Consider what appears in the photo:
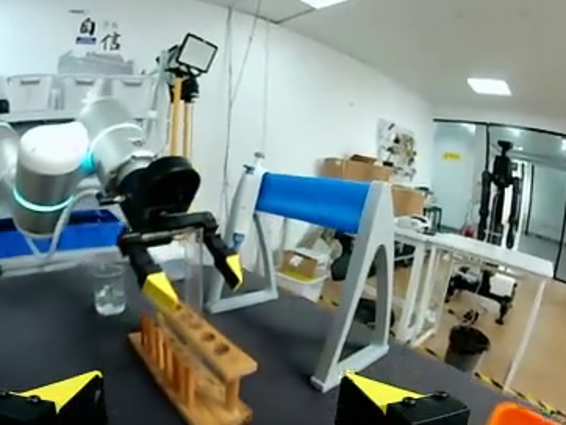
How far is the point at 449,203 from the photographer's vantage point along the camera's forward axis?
18.096 feet

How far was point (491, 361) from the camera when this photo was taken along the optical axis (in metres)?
1.78

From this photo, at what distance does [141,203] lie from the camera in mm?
349

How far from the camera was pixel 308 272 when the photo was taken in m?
2.50

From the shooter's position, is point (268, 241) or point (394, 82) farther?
point (394, 82)

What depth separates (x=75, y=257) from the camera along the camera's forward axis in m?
1.99

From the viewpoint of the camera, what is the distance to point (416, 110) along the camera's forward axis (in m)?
5.27

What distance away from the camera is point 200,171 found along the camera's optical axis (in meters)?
2.76

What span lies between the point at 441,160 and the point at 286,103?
12.201 feet

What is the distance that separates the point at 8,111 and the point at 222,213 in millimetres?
1992

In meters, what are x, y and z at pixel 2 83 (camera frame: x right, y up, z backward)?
(-1.856, 1.020, -1.551)

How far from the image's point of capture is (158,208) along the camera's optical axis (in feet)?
1.21

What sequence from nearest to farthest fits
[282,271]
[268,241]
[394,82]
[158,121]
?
1. [268,241]
2. [158,121]
3. [282,271]
4. [394,82]

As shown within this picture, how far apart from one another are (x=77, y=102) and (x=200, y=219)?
177.6 cm

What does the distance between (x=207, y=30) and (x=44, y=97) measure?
5.515 feet

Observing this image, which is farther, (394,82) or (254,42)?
(394,82)

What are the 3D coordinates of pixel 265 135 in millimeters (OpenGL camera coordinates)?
(-160, 767, -3206)
